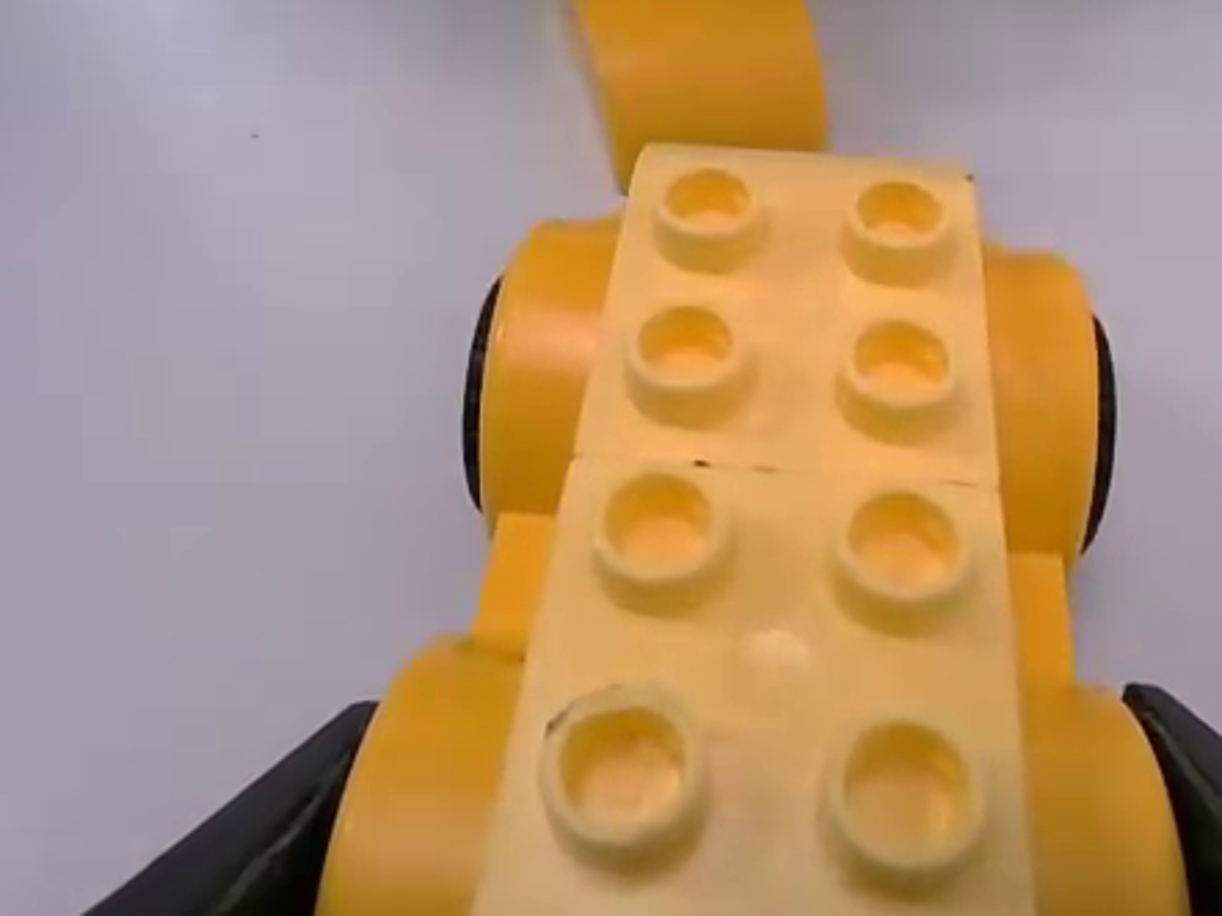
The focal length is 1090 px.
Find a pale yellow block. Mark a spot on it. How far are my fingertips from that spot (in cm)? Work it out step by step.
Where the fingertips would meet: at (756, 759), depth ≈ 9.5 cm
Pale yellow block: at (718, 652), depth ≈ 6.9 cm
Forward = object depth - fingertip depth = 6.9 - 9.5 = -2.6 cm
Right of the fingertips ≈ -0.3 cm
Down from the fingertips ≈ -1.6 cm
Straight-line distance = √(forward² + right² + down²) = √((-2.6)² + (-0.3)² + (-1.6)²) = 3.1 cm
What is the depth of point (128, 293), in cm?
14.2
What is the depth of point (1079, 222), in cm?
14.9
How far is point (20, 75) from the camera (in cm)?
17.2
